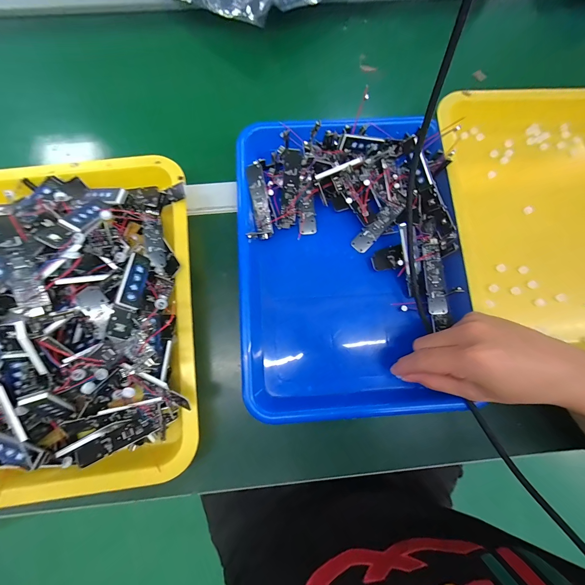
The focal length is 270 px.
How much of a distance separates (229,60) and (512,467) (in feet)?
2.07

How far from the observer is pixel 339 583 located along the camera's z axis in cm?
24.8

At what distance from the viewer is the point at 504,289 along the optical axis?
306mm

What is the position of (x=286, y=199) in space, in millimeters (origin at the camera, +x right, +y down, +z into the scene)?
(-7, -104, 301)

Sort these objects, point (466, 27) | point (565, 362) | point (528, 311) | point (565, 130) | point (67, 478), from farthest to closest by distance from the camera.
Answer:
point (466, 27) > point (565, 130) > point (528, 311) > point (67, 478) > point (565, 362)

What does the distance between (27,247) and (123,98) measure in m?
0.42

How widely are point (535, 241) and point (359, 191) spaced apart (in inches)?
18.82

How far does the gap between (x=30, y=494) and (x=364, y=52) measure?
63.8 cm

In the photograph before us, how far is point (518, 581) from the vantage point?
22.4 cm

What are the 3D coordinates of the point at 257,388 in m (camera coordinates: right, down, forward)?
(-0.034, 0.095, 0.266)

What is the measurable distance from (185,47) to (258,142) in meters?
0.28

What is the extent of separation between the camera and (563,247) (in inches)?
19.87

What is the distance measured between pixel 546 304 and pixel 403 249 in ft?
0.60

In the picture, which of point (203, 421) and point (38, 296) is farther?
point (203, 421)

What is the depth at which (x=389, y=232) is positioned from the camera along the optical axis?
304 millimetres

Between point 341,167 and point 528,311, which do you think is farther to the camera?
point 528,311

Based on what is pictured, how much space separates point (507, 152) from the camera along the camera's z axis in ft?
1.11

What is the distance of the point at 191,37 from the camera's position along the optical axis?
1.373 ft

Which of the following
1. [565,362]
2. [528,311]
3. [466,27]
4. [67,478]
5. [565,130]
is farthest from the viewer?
[466,27]

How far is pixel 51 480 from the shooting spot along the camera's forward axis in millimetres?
237

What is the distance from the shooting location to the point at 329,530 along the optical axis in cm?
35.7

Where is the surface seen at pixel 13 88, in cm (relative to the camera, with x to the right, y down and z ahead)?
(-50.0, -36.7, 48.2)

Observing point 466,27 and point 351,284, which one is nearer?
point 351,284
